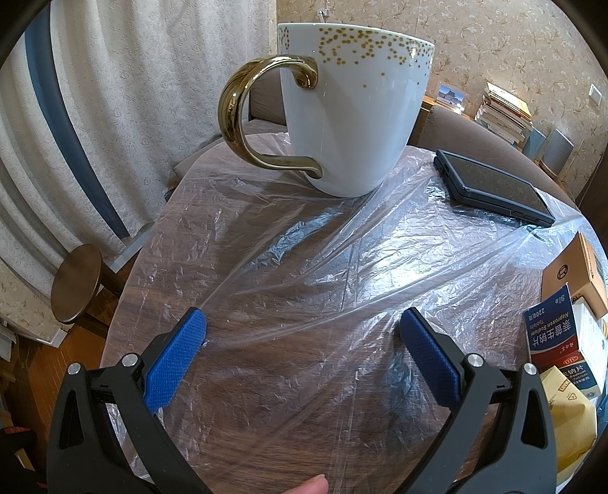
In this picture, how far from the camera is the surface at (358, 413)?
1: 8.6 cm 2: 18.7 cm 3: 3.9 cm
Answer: 1
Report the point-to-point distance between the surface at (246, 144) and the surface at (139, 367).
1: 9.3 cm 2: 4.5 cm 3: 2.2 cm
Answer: 1
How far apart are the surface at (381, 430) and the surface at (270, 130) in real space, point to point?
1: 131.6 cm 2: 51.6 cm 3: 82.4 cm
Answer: 1
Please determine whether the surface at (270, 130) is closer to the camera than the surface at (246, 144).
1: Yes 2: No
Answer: 2
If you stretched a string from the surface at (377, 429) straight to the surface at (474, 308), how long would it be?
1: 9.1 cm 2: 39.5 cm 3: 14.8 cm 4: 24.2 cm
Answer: 1
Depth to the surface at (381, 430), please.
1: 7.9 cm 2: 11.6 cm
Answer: 1
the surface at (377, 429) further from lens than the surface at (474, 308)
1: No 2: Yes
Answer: 1
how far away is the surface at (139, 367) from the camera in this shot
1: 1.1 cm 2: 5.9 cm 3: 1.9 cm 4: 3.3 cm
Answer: 2
